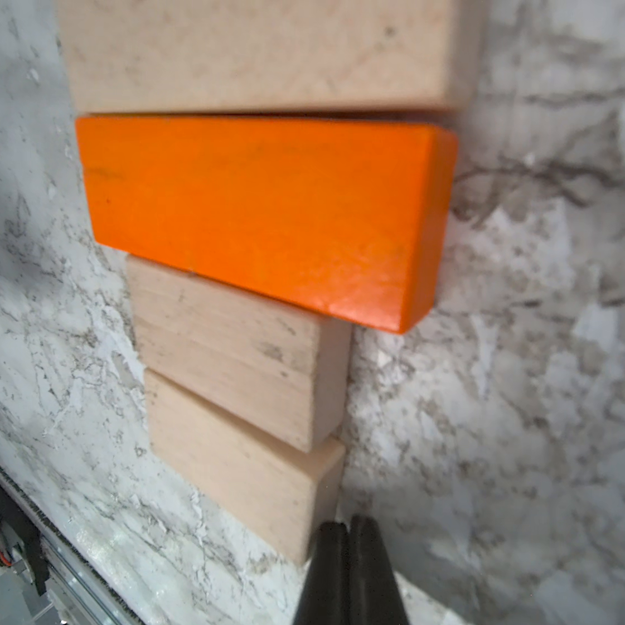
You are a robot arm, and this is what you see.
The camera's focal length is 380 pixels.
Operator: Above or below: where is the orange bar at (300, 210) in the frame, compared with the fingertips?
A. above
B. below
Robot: A.
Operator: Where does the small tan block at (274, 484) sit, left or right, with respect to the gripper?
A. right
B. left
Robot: B.
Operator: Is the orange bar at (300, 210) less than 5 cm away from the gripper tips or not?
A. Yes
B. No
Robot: B.
